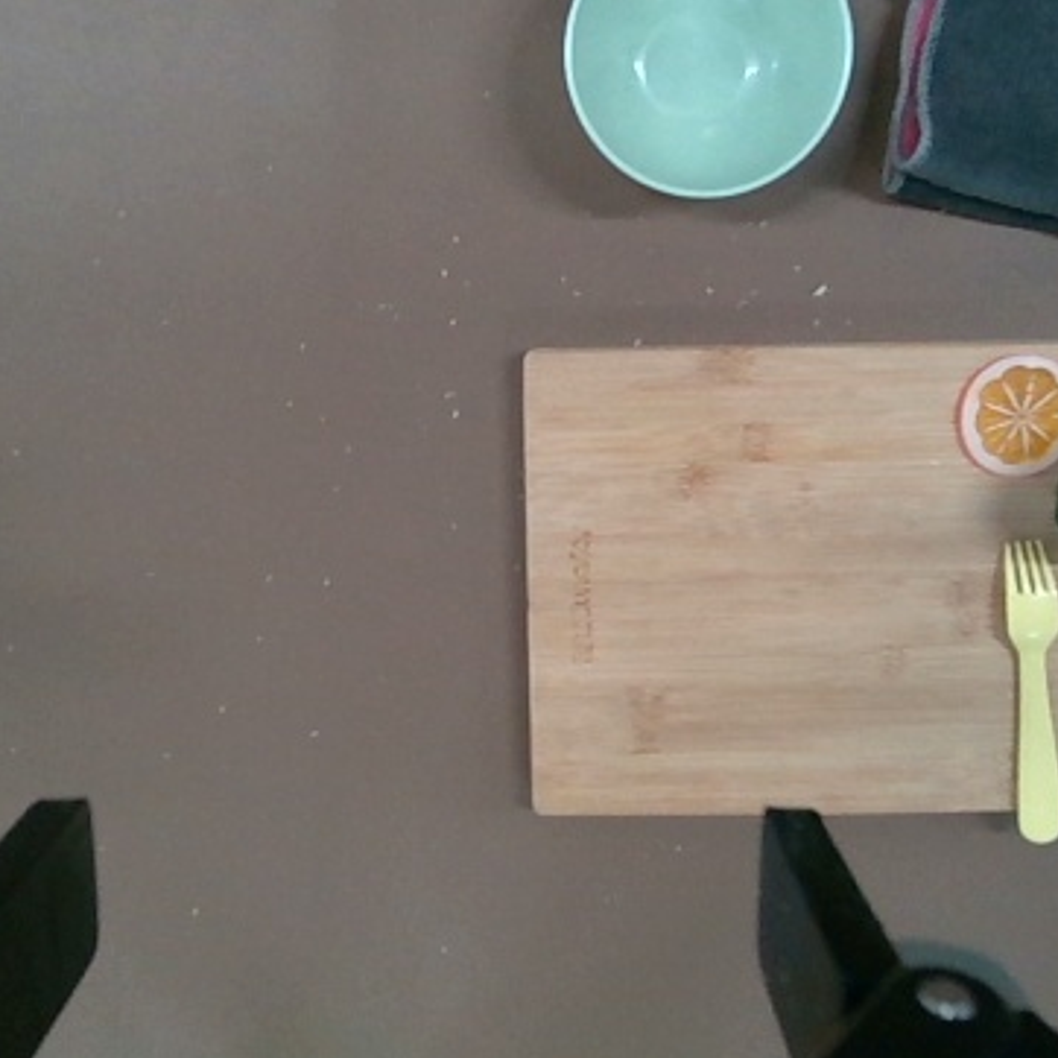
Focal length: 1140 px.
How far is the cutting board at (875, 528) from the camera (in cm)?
58.0
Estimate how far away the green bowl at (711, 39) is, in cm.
47.4
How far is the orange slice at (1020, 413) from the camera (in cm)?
54.6
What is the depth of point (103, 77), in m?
0.53
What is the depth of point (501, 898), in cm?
60.1
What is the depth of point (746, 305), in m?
0.54
